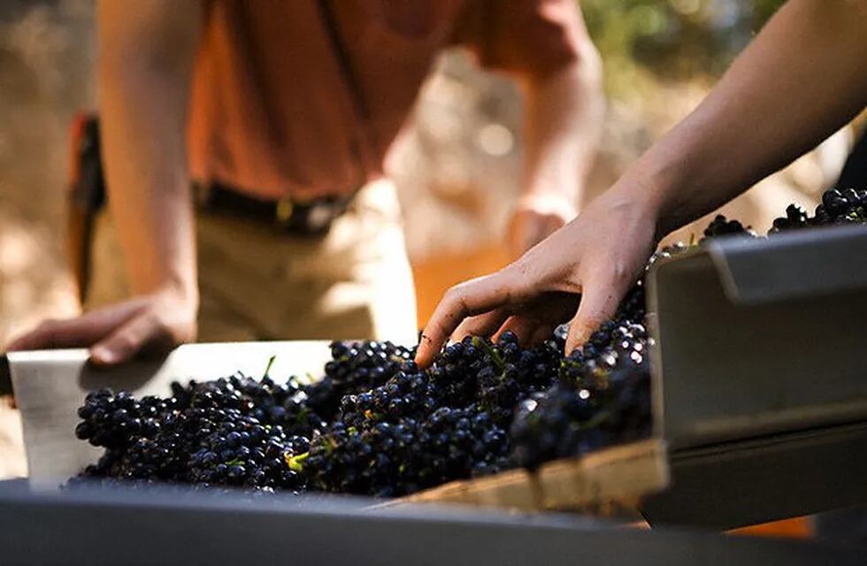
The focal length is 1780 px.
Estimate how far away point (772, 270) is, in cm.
86.9
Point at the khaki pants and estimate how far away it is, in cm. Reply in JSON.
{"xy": [291, 275], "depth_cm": 199.0}
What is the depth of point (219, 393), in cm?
123.9
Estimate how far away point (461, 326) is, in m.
1.211
